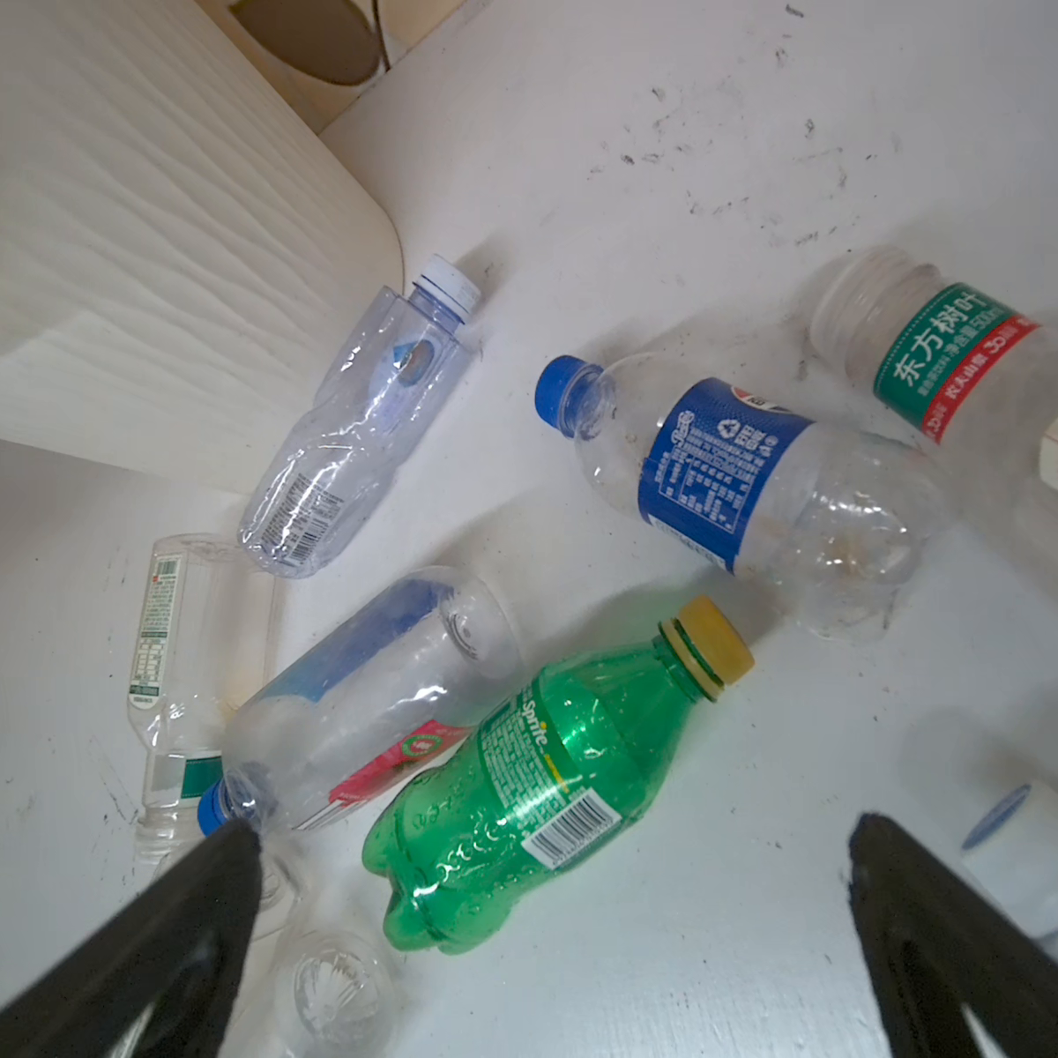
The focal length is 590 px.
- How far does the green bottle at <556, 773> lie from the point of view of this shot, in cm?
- About 20.0 cm from the camera.
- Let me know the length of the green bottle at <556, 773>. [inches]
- It's about 6.4 in long.
